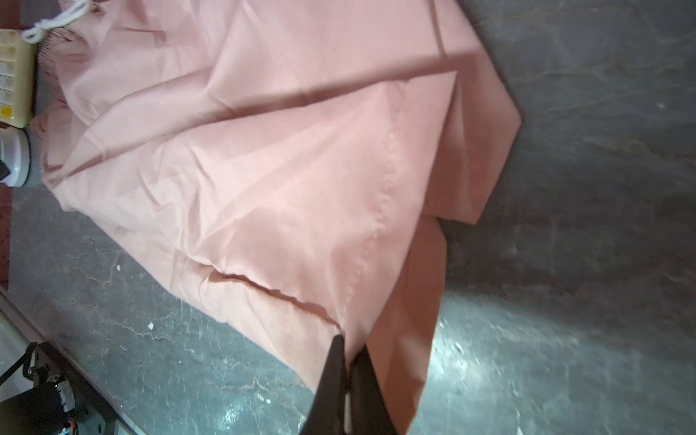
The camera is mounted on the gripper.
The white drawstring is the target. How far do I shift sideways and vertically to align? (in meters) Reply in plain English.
I'd say 0.294 m left and 0.140 m up.
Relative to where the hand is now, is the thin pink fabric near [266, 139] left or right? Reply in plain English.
Left for the thin pink fabric.
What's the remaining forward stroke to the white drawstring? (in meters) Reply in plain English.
Roughly 0.255 m.
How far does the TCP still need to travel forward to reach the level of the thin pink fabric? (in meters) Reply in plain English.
Roughly 0.082 m ahead of the tips.
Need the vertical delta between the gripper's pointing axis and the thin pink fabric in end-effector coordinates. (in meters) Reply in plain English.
Offset is 0.059 m up.
